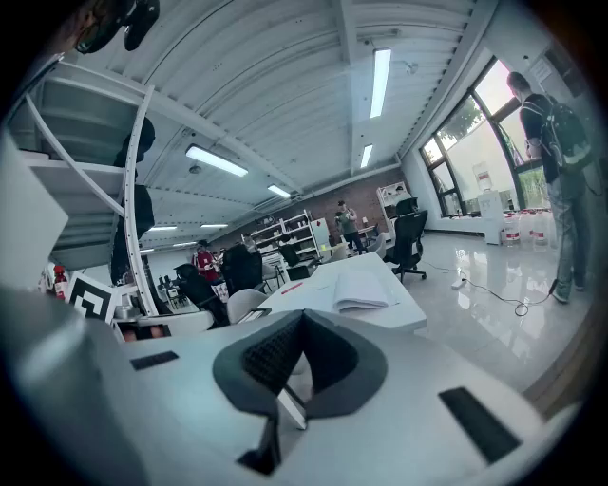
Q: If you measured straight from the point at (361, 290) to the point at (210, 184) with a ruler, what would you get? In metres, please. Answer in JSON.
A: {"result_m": 3.67}
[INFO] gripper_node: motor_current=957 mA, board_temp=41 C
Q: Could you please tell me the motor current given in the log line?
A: The log line gives a motor current of 957 mA.
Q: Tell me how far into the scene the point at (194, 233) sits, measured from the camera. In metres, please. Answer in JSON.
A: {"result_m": 4.39}
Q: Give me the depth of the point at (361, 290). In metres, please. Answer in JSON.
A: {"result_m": 0.39}
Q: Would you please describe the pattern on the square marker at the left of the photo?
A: It has a blocky black-and-white pattern, like a printed tracking tag.
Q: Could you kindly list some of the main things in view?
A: In view are a white table with papers on it, office chairs, shelves, ceiling lights, large windows, several people and a dark gripper.
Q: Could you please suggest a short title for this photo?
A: Gripper's View of a Busy Workspace
